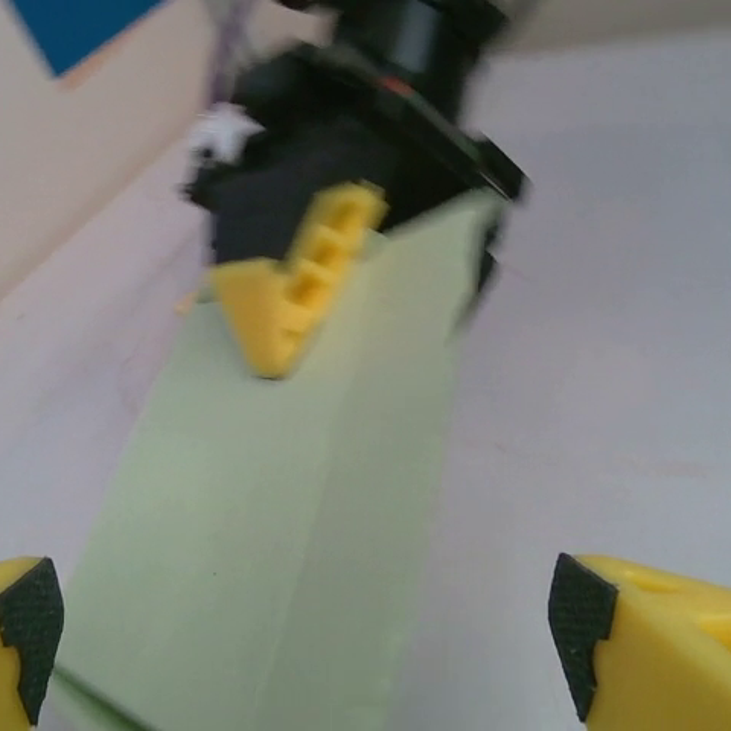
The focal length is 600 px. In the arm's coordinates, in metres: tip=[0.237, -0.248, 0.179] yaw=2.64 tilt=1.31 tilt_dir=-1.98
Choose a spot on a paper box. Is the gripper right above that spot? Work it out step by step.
Paper box: at (296, 501)
Spot straight below the gripper: (383, 700)
Error right in the image ≈ -0.018 m
Error up in the image ≈ 0.051 m
Image right, in the arm's axes = (cos(yaw), sin(yaw)) = (cos(2.64), sin(2.64)) = (-0.877, 0.481)
Image up, in the arm's axes = (-sin(yaw), cos(yaw)) = (-0.481, -0.877)
Move = error right * image right + error up * image up = -0.018 * (-0.877, 0.481) + 0.051 * (-0.481, -0.877) = (-0.009, -0.053) m
Target = tip + move = (0.237, -0.248) + (-0.009, -0.053) = (0.228, -0.301) m
Length of the move = sqrt((-0.009)^2 + (-0.053)^2) = 0.054 m
Lined up (within 0.02 m)? 0.054 >= 0.02, so no
